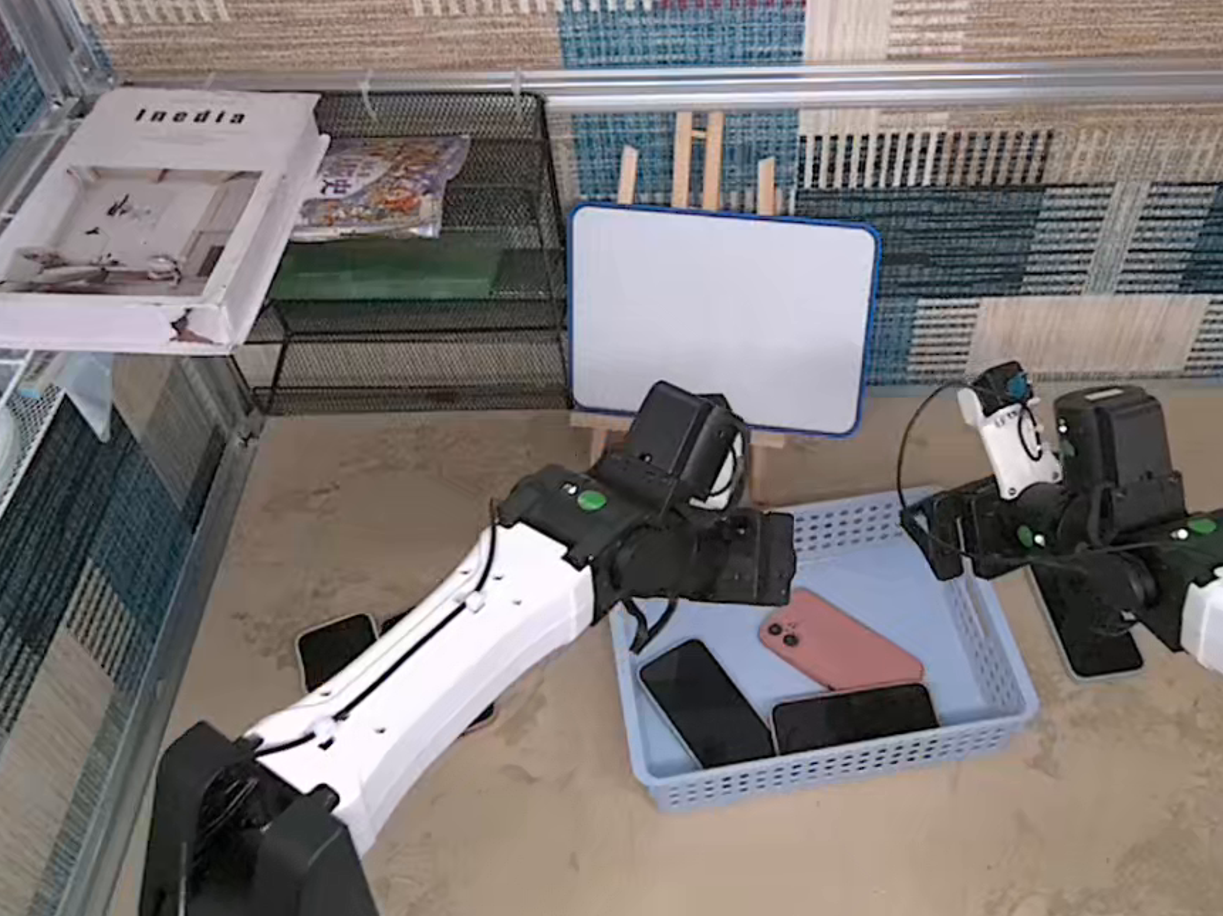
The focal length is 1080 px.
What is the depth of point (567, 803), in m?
0.935
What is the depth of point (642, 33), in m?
0.936
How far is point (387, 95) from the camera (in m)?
0.939
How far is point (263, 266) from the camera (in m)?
0.797
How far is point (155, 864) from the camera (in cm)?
47.5
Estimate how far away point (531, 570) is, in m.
0.554
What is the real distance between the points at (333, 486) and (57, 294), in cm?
46.0
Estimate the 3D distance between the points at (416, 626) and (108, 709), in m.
0.655
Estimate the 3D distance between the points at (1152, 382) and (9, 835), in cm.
121.0
